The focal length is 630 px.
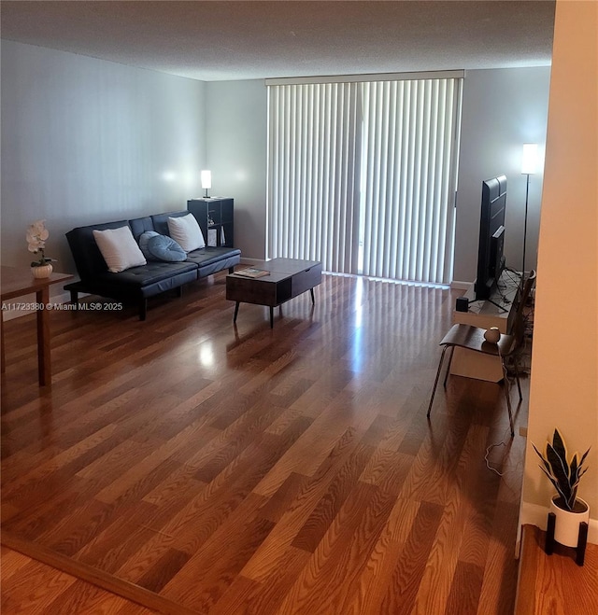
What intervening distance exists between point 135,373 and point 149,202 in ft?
11.1

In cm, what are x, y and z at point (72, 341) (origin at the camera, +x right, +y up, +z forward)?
(-183, -27, 504)

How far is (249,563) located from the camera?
7.88 feet

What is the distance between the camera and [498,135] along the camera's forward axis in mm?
6621

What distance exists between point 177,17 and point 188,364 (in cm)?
239

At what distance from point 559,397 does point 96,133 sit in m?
5.46

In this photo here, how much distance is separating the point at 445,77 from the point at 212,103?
3011 millimetres

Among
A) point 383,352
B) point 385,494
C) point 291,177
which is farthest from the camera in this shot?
point 291,177

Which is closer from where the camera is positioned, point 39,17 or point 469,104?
point 39,17

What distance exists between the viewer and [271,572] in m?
2.35

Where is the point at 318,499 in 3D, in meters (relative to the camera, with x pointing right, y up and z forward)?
(0.09, -0.87, 2.84)

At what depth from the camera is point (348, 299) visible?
6.53m

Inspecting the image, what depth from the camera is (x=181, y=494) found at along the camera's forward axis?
113 inches

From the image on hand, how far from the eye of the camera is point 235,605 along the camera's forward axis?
2186 mm

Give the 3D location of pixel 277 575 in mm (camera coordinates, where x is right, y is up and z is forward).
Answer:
(-82, -1001, 2334)

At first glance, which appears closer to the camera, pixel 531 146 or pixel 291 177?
pixel 531 146

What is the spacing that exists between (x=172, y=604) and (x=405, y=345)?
3.24 metres

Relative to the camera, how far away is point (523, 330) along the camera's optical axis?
3.96m

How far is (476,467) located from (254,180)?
565cm

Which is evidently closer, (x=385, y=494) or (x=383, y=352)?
(x=385, y=494)

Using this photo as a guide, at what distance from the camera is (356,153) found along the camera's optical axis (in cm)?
732

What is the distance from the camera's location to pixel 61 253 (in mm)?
6070

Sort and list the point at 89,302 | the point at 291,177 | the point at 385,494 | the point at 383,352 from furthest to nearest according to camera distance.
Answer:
the point at 291,177
the point at 89,302
the point at 383,352
the point at 385,494
